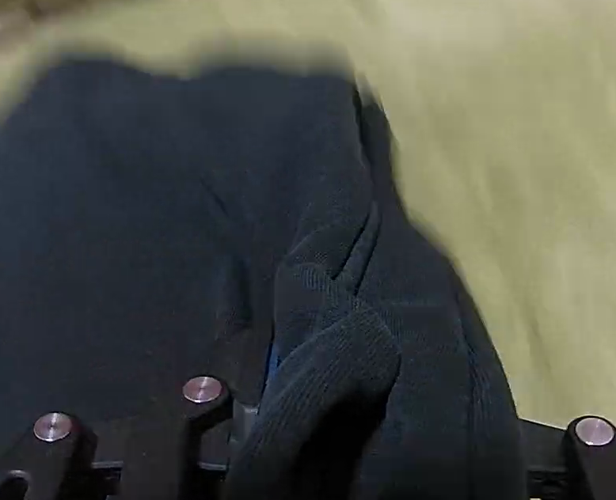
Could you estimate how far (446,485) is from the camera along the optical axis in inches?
2.84

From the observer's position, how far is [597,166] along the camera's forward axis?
230mm

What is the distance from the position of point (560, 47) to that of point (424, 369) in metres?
0.317

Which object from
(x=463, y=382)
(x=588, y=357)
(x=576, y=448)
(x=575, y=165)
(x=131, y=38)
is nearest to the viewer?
(x=576, y=448)

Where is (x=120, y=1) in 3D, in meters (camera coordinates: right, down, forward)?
(-0.248, -0.313, 0.539)

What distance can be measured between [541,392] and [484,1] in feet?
1.129

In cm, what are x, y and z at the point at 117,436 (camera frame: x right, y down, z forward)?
(-3.3, 3.3, 7.6)

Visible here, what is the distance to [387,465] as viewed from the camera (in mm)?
78

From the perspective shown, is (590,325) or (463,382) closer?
(463,382)

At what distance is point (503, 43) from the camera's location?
320 mm

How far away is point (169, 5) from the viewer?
19.07 inches

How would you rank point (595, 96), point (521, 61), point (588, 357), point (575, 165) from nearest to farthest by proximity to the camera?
point (588, 357), point (575, 165), point (595, 96), point (521, 61)

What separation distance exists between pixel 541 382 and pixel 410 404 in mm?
113

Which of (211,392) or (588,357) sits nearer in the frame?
(211,392)

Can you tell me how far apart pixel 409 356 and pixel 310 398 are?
2.4cm

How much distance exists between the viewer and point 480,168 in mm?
247

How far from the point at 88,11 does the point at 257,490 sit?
0.657m

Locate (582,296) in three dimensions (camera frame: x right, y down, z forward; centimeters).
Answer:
(11.8, 2.4, 18.8)

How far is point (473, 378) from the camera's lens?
8.9 cm

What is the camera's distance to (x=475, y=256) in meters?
0.214

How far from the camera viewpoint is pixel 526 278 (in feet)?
0.661

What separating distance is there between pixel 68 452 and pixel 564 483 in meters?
0.081
